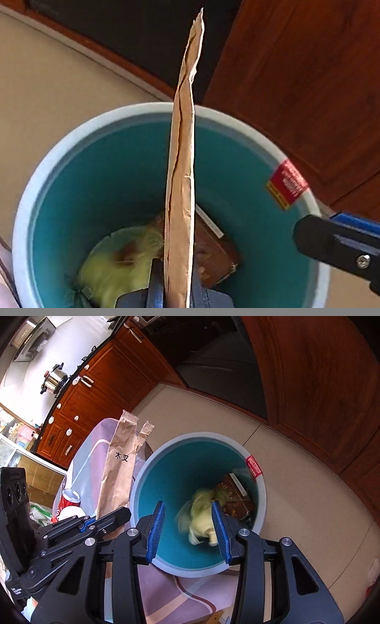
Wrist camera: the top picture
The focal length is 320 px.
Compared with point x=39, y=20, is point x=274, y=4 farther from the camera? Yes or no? no
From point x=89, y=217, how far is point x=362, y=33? 431 millimetres
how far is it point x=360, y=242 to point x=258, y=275 211 millimetres
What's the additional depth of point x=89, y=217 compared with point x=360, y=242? 198 millimetres
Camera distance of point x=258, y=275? 304 millimetres
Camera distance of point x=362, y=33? 381 millimetres
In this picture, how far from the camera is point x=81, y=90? 792 millimetres
